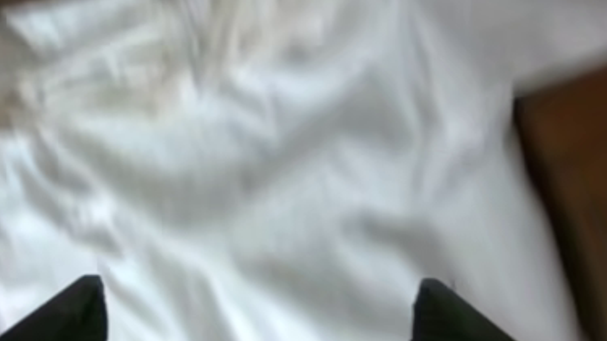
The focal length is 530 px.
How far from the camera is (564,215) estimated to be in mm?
217

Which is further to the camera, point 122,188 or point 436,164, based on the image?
point 122,188

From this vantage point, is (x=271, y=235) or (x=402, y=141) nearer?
(x=402, y=141)

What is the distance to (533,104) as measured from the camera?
0.218 meters

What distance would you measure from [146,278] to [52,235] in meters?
0.093

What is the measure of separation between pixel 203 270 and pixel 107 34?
0.535ft

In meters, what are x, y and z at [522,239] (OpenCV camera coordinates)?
(0.088, 0.028, 0.224)

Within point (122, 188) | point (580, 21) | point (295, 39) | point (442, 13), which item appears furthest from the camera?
point (122, 188)

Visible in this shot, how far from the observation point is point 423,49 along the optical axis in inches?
9.29

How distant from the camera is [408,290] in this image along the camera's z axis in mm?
247

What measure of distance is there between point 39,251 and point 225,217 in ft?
0.564

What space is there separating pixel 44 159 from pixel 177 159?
125 mm

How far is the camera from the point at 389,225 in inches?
9.82

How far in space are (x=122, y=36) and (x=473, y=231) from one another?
0.771ft

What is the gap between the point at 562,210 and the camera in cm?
21.7

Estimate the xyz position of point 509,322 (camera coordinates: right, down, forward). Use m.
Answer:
(0.084, 0.062, 0.229)

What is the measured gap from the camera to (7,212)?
0.388 meters

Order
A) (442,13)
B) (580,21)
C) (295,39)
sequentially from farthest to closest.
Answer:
1. (295,39)
2. (442,13)
3. (580,21)

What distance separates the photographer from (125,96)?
1.058 ft

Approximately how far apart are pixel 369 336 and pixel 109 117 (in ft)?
0.677

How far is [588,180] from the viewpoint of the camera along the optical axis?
212 mm

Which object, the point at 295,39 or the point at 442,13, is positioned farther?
the point at 295,39

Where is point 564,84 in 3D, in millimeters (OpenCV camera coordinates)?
(102, -34, 213)
